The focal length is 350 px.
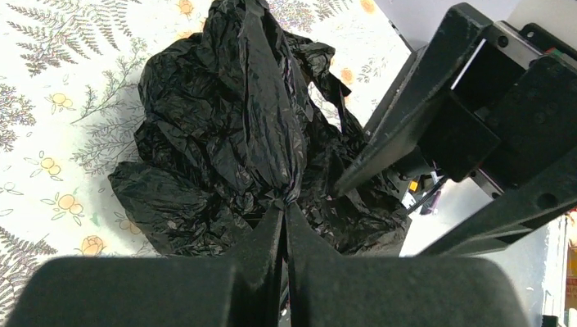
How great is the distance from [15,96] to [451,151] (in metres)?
0.349

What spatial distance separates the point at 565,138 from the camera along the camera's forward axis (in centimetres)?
16.0

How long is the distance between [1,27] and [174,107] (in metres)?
0.180

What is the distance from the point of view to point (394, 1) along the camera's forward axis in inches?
26.72

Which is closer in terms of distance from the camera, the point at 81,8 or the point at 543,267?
the point at 81,8

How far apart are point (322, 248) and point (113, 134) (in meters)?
0.304

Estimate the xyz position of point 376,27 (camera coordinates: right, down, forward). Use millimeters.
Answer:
(157, -244, 624)

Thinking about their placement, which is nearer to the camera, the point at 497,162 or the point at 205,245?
the point at 497,162

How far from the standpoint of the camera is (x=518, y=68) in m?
0.177

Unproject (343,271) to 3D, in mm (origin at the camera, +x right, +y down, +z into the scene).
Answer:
(5, 10, 34)

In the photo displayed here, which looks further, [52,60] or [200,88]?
[52,60]

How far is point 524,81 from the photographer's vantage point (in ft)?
0.550

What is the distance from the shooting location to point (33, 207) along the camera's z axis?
0.936 feet

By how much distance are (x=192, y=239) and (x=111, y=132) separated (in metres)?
0.140

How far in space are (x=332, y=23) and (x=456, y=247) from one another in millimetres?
466

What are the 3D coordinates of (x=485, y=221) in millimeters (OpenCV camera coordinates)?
(95, 28, 169)

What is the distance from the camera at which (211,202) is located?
0.898 ft

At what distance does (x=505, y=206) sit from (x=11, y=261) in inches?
13.27

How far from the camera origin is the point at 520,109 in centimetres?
17.3

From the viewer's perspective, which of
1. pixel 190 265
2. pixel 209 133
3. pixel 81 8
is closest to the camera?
pixel 190 265

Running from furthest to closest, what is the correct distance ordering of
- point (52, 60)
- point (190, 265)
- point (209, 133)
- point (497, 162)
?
point (52, 60), point (209, 133), point (497, 162), point (190, 265)

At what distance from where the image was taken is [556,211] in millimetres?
167

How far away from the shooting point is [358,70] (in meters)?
0.565
